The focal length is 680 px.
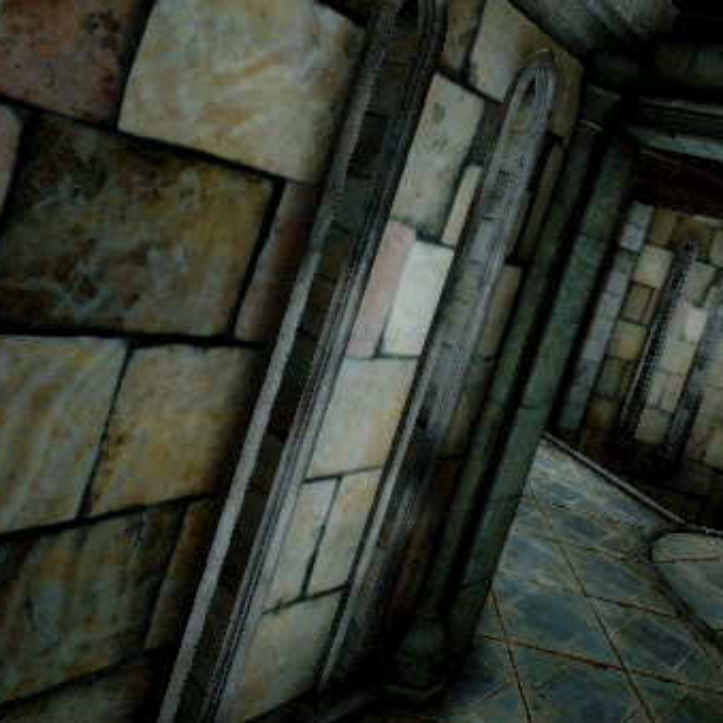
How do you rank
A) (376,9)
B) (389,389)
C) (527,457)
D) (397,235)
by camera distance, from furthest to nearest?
1. (527,457)
2. (389,389)
3. (397,235)
4. (376,9)

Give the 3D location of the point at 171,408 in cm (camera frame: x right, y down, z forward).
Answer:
(-65, 14, 256)

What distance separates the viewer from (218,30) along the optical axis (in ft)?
6.80

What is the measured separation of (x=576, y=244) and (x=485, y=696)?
290cm

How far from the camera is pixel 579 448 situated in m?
11.0

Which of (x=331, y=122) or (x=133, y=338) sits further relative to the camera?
(x=331, y=122)

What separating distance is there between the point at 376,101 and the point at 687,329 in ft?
31.3

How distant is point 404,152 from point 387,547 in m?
2.18

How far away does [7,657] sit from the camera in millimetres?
2541

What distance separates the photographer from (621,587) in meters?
6.51

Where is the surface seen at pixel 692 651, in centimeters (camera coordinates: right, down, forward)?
(276, 237, 577)

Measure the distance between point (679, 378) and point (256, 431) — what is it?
387 inches

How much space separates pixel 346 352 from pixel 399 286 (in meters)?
0.39

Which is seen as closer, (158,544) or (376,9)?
(376,9)

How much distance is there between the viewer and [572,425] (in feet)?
35.0

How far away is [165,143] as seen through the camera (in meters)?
2.12

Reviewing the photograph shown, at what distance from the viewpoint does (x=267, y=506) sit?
3116 mm

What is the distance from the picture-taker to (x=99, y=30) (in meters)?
1.86

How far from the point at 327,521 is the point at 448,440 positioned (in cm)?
87

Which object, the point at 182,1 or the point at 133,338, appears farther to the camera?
the point at 133,338

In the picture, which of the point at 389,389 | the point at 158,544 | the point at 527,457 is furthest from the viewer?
the point at 527,457

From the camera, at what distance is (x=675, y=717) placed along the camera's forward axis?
193 inches

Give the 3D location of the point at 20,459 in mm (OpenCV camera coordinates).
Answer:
(-1002, 269, 2266)
